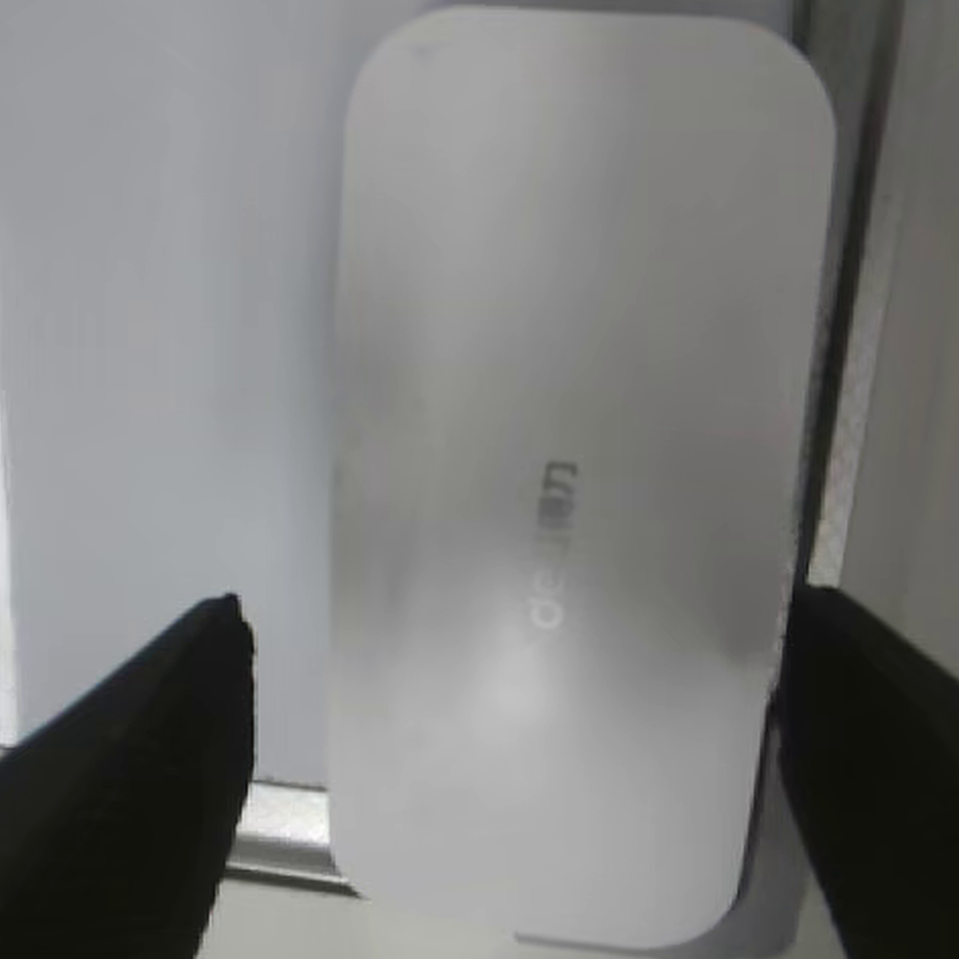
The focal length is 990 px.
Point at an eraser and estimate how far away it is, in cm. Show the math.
Location: (582, 466)
Endpoints: (334, 461), (796, 494)
Size in pixels = sqrt((796 - 334)**2 + (494 - 461)**2) = 463 px
True size ~ 6.3 cm
Depth = focal length * true size / size in pixels = 990 * 6.3 / 463 = 13.5 cm
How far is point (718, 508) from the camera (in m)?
0.134
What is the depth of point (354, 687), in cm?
14.3
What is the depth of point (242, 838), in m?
0.184
